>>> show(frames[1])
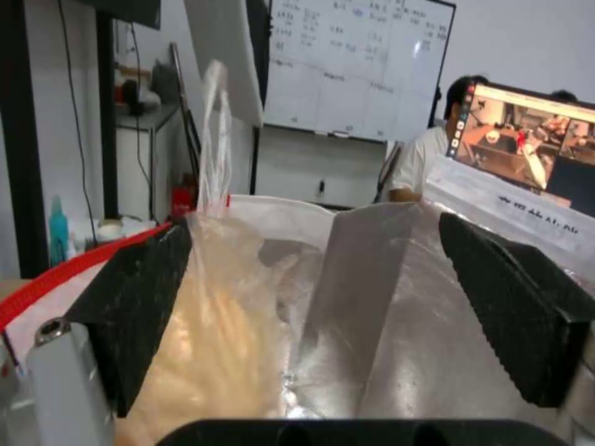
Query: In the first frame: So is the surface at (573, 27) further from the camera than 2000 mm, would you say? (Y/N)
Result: Y
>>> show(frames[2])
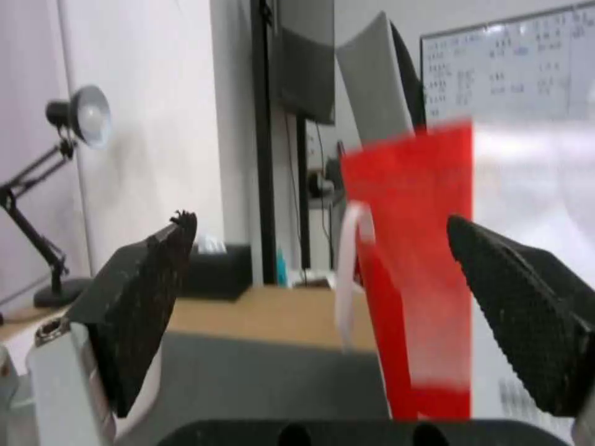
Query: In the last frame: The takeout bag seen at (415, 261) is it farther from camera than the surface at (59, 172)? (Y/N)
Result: N
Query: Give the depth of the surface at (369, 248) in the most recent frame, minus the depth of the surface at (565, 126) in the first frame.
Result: -747 mm
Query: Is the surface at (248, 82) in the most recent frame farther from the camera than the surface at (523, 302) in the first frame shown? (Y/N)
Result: Y
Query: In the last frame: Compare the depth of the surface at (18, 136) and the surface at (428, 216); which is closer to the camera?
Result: The surface at (428, 216)
